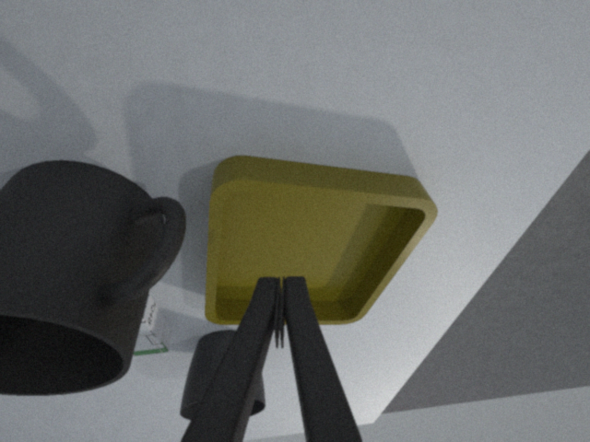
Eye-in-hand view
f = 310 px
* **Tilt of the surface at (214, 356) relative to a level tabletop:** 81 deg
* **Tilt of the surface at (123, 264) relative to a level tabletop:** 90 deg
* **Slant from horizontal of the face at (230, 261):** 0 deg
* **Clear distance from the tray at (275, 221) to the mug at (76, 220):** 0.015 m
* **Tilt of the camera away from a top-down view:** 45 deg
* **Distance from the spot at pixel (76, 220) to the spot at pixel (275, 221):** 0.114 m
